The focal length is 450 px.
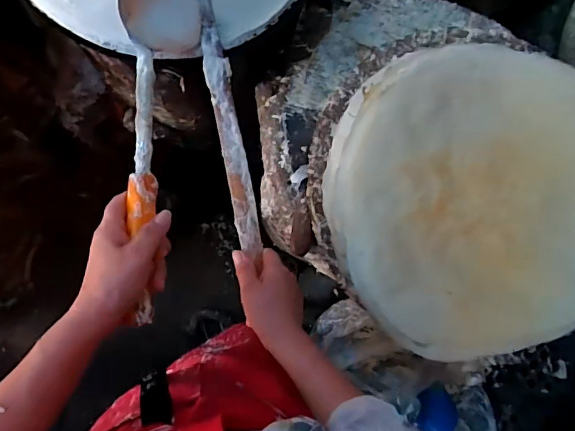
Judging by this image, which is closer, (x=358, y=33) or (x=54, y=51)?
(x=358, y=33)

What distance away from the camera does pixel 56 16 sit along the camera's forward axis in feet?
1.686

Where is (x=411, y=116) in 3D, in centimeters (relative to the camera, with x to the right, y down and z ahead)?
(14.8, -11.8, 53.9)

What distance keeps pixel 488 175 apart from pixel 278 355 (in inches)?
13.14

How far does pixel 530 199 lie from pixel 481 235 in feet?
0.230

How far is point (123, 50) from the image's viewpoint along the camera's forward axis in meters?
0.514

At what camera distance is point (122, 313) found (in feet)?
1.276

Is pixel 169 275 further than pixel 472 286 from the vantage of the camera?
Yes

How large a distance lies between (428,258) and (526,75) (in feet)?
0.858

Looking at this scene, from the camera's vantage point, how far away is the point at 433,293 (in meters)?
0.528

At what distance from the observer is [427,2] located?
0.698 m

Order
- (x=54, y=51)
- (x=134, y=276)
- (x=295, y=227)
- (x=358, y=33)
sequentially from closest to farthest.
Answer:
(x=134, y=276), (x=295, y=227), (x=358, y=33), (x=54, y=51)

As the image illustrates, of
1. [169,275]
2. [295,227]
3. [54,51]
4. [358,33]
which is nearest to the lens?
[295,227]

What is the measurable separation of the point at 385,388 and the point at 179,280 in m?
0.817

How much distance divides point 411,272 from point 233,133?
0.263 metres

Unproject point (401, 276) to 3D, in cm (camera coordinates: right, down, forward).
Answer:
(13.3, 7.2, 51.7)

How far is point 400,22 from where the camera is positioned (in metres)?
0.685

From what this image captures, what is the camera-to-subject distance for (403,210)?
0.526 meters

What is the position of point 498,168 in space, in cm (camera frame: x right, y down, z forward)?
(25.8, -5.7, 54.9)

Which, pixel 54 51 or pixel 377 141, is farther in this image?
pixel 54 51

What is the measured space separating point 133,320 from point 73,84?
691 mm

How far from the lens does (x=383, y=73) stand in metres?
0.550

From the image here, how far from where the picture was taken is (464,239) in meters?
0.549
